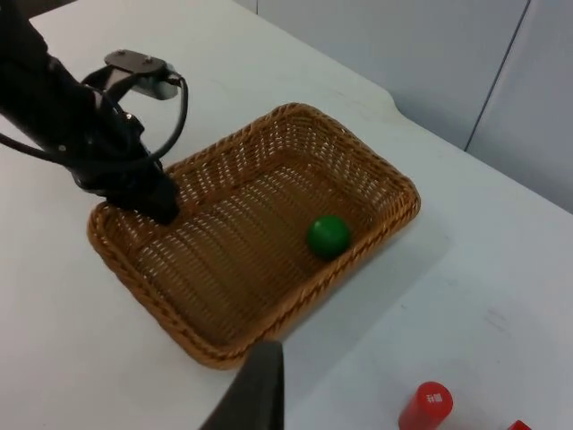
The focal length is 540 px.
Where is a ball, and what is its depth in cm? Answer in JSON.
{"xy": [329, 235], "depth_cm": 54.6}
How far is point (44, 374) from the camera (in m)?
0.48
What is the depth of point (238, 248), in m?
0.58
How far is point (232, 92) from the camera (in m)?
0.77
